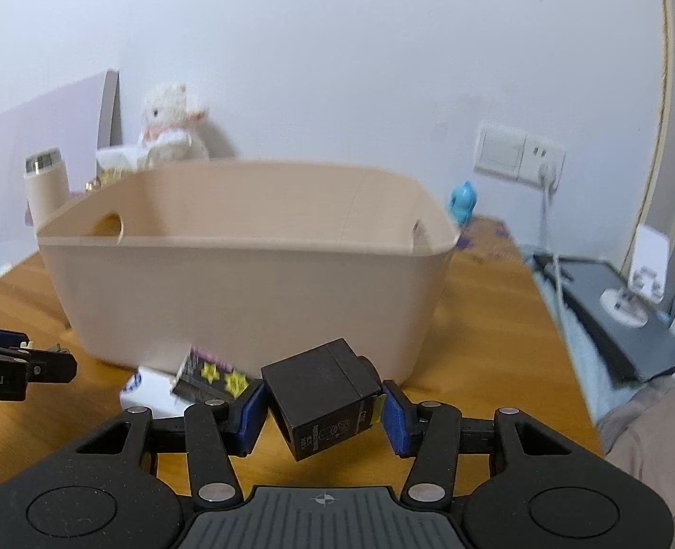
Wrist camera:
Say the depth of the point at 317,471. [m] Answer: 0.185
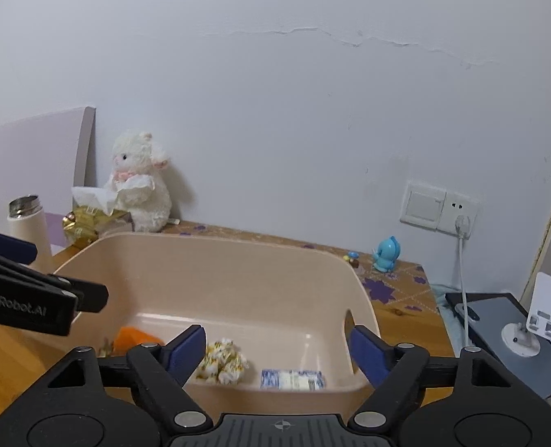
Say the depth of the point at 452,172. [m] Answer: 0.550
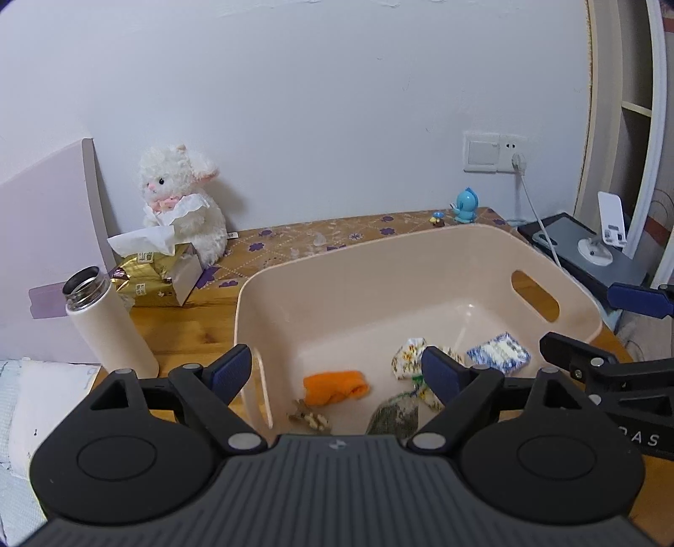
Say the depth of the point at 459,255. [m] Answer: 0.353
